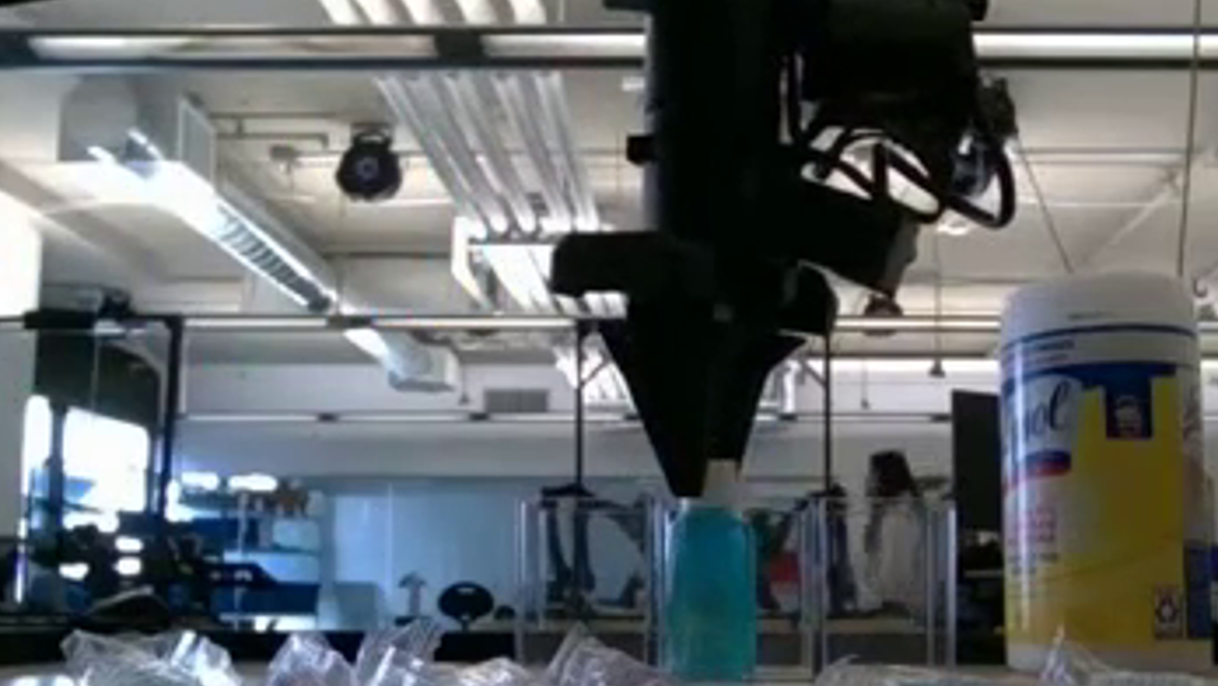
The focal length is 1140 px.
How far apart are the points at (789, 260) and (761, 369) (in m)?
0.049
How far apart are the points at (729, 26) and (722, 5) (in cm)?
0.8
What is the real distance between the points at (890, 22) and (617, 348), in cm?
17.1
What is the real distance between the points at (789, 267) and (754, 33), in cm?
9.4
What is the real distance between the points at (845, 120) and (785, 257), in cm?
6.3
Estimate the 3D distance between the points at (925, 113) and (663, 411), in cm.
16.8
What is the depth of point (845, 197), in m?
0.434
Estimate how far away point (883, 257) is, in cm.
43.5
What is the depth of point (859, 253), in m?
0.434
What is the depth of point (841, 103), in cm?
47.0
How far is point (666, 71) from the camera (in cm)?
45.4
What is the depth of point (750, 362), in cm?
50.3
